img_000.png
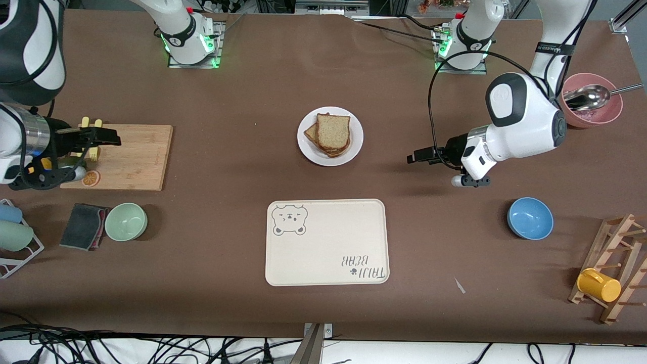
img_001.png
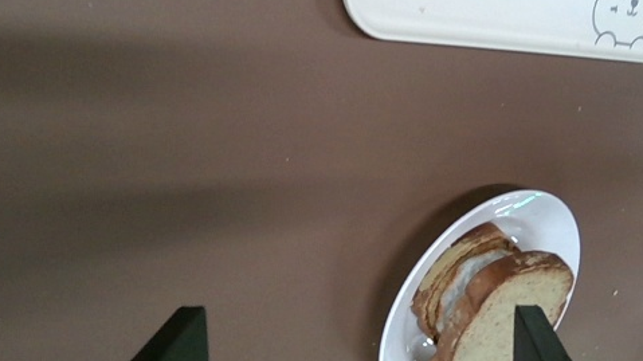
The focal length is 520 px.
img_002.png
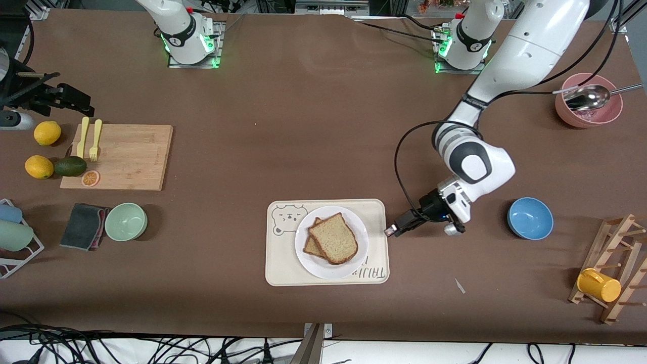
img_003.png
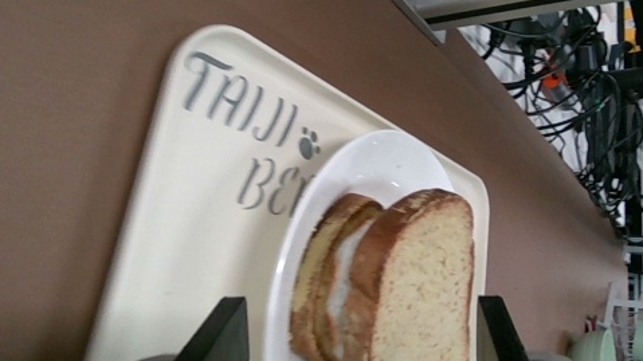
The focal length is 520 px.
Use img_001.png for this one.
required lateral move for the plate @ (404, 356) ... right
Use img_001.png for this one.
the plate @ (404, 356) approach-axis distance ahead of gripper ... 24.5 centimeters
